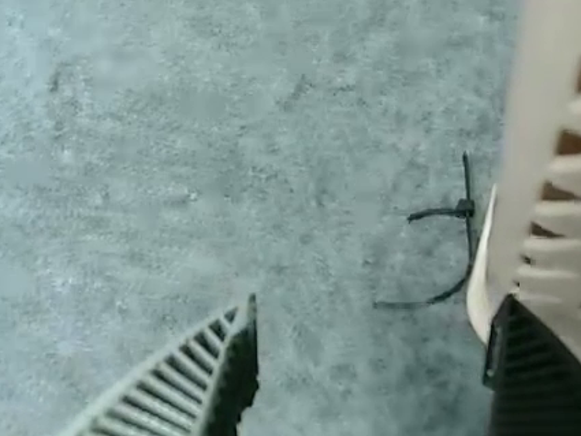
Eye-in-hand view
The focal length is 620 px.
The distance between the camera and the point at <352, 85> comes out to 23.5 cm.
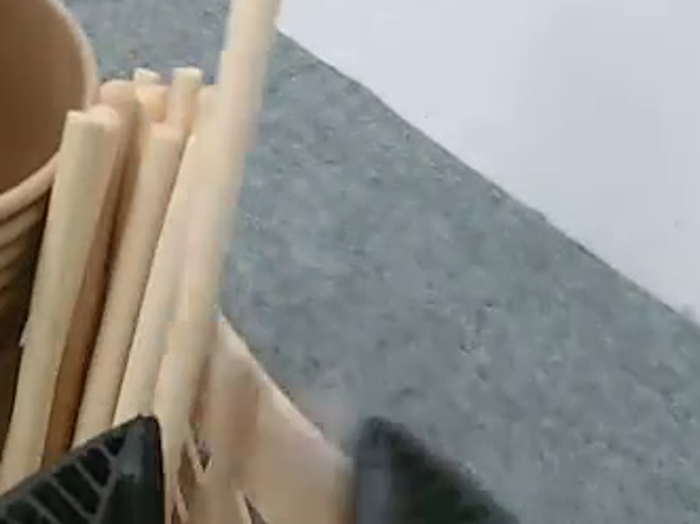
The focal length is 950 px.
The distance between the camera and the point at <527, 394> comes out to 37.3 cm.
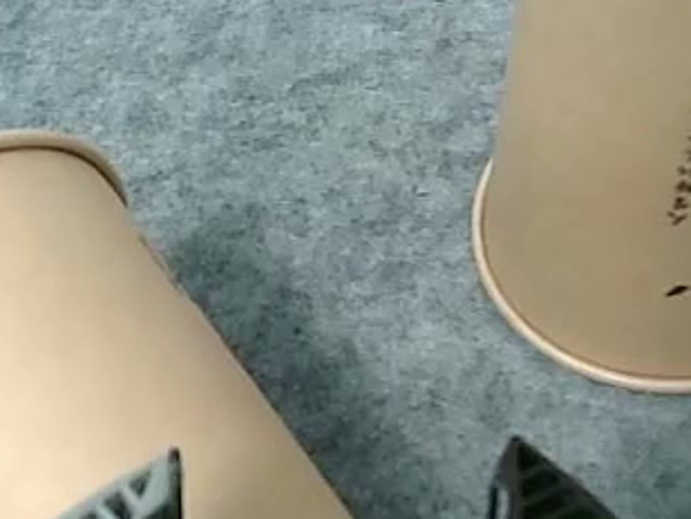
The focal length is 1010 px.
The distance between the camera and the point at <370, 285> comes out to 22.7 cm.
